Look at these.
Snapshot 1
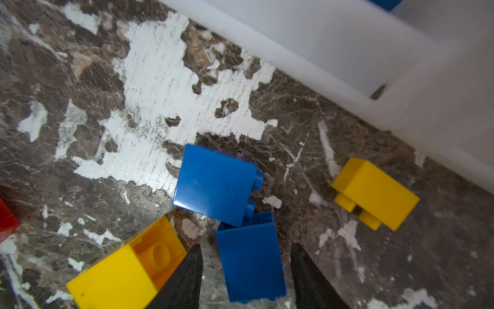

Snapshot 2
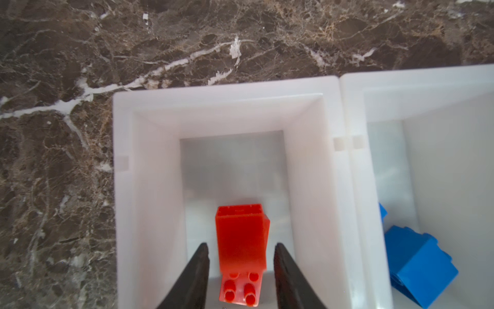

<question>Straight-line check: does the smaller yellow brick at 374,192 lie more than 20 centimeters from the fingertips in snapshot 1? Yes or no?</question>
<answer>no</answer>
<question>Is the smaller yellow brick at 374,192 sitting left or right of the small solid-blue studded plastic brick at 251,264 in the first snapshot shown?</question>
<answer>right</answer>
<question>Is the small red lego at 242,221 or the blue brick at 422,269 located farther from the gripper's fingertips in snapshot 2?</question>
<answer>the blue brick</answer>
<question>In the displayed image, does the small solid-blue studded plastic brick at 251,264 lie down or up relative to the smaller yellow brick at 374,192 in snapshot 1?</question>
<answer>down</answer>
